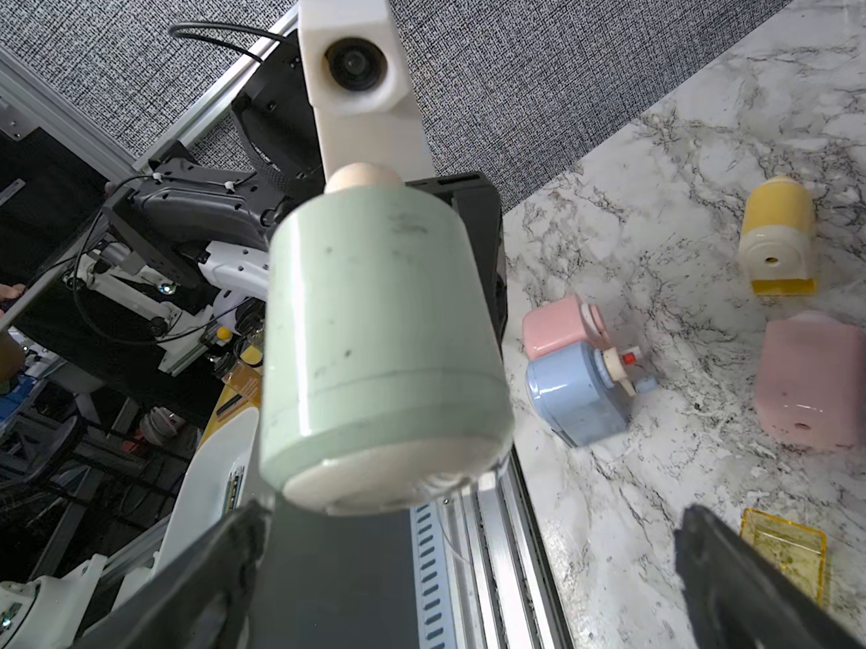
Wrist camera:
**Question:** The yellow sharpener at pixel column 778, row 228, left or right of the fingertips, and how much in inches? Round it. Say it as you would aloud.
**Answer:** ten inches to the right

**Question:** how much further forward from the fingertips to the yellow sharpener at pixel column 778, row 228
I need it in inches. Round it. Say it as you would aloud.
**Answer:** eleven inches

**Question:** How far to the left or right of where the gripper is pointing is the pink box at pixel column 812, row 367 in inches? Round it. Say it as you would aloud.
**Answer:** nine inches to the right

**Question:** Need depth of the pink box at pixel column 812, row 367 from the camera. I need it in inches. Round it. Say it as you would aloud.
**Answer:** eleven inches

